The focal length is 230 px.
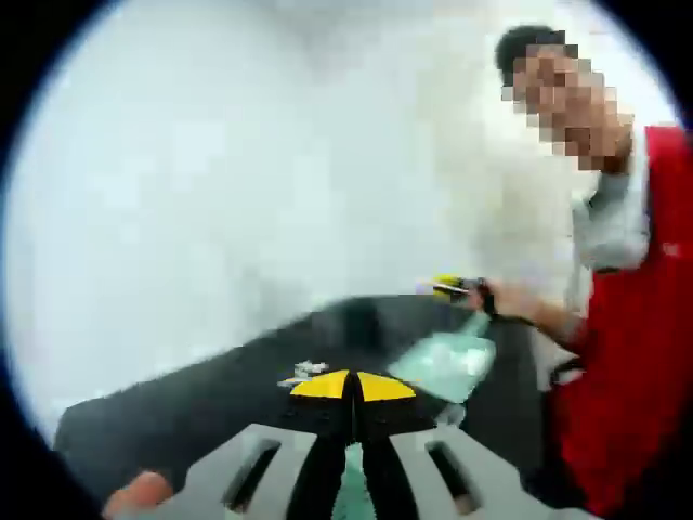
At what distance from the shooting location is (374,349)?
45.9 cm

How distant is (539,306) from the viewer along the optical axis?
38.8 cm

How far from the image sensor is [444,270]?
79.5 cm

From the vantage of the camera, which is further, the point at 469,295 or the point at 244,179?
the point at 244,179

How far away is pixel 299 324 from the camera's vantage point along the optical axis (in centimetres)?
75.3

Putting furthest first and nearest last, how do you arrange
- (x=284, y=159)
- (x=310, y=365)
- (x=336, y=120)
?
(x=336, y=120) → (x=284, y=159) → (x=310, y=365)

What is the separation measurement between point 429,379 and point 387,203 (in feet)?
2.331

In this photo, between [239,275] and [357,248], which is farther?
[357,248]

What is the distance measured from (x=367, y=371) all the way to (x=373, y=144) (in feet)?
2.770

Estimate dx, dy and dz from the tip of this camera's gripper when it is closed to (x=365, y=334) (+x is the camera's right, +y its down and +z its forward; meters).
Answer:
(0.032, 0.118, 0.437)

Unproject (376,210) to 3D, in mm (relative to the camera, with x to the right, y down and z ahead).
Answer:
(90, -229, 905)

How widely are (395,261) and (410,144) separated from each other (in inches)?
18.50

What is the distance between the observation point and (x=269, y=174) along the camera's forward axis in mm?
713

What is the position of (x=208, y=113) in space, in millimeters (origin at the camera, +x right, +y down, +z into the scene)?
(-470, -498, 500)

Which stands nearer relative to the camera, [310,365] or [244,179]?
[310,365]

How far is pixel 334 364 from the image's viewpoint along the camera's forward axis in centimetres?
42.0

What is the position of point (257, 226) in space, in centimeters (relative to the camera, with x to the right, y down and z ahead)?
(-30.8, -12.9, 67.7)

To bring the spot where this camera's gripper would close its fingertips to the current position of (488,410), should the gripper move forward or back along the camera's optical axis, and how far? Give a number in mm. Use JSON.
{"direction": "forward", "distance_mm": 74}

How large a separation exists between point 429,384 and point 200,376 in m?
0.482

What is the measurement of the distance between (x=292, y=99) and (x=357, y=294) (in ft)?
3.125

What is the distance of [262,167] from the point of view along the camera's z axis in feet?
2.272

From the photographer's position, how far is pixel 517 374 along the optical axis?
240 mm

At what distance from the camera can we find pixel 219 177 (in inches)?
22.23

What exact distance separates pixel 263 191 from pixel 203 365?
56.8 centimetres

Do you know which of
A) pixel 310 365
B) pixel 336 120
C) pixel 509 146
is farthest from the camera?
pixel 336 120

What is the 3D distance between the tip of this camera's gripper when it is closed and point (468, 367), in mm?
254

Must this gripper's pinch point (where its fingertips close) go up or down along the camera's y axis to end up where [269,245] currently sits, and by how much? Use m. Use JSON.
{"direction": "up", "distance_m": 0.122}
